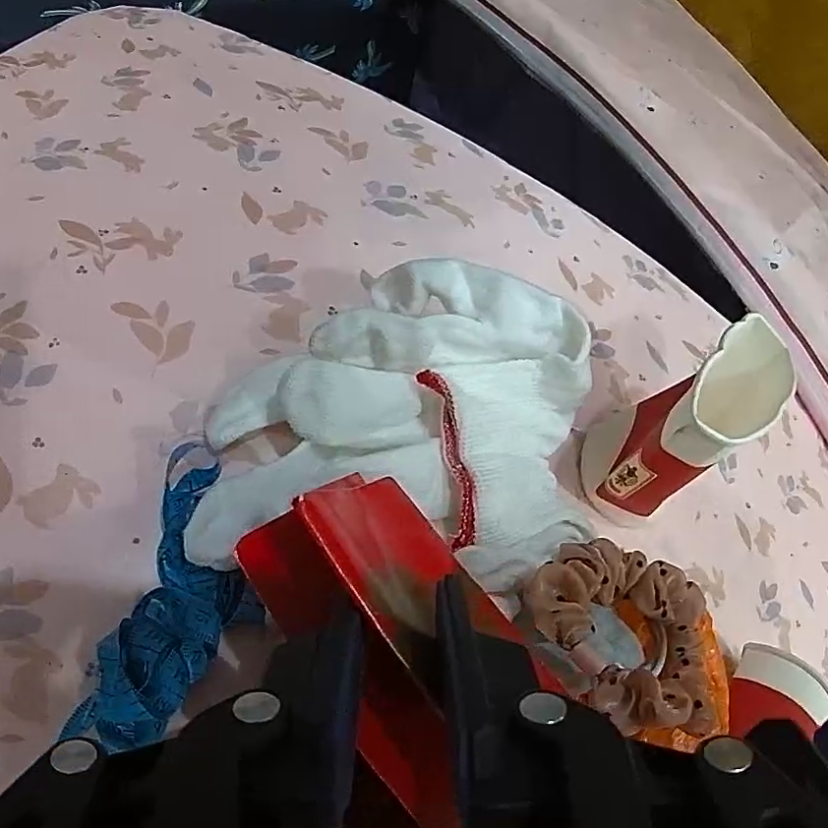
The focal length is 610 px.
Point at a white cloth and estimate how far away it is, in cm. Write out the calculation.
Location: (508, 347)
Endpoints: (217, 403), (567, 433)
Size in the image = sqrt((567 - 217)^2 + (433 - 403)^2) = 351 px
True size: about 12.1 cm
Depth = focal length * true size / size in the image = 610 * 12.1 / 351 = 21.0 cm
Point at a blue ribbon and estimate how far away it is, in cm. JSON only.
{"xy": [159, 649], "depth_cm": 13.9}
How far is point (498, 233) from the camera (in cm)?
29.6
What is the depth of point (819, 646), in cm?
26.8
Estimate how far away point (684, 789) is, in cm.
6.6
